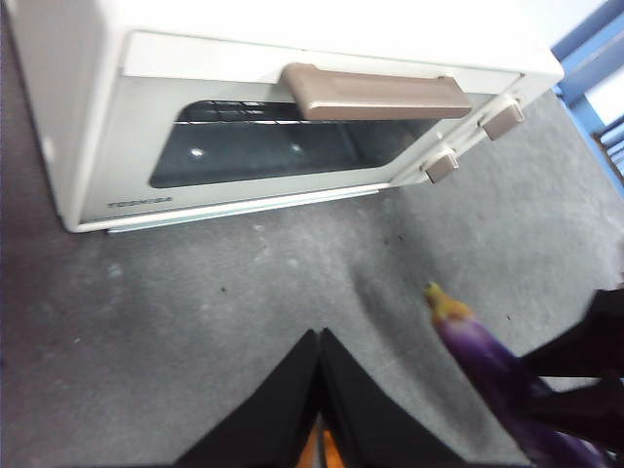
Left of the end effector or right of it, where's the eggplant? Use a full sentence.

With respect to the fingers, the eggplant is located on the right.

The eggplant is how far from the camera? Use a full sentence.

From the viewpoint of this photo, the eggplant is 0.286 meters away.

